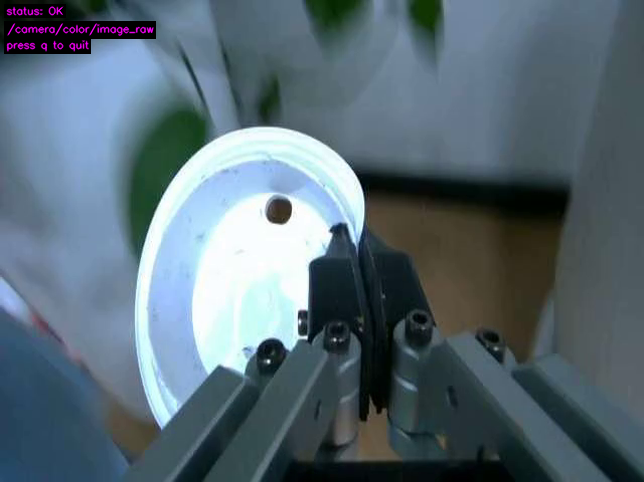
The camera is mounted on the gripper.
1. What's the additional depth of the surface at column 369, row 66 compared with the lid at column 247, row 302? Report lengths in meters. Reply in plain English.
by 0.48 metres
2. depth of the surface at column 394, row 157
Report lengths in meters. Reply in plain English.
0.72 metres.
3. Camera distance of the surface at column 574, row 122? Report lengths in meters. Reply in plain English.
0.54 metres.
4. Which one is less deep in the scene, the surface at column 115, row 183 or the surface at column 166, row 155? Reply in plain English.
The surface at column 166, row 155, I think.
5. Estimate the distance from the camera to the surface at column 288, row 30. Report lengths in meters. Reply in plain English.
Depth: 0.67 metres.
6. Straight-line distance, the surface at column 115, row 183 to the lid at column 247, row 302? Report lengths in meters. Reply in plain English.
Roughly 0.27 metres.
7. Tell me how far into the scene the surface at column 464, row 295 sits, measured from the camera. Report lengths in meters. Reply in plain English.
It's 0.57 metres away.
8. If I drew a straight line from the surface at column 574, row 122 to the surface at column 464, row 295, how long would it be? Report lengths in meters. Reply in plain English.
Best guess: 0.29 metres.
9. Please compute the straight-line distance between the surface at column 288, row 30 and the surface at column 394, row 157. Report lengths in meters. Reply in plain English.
Somewhere around 0.30 metres.
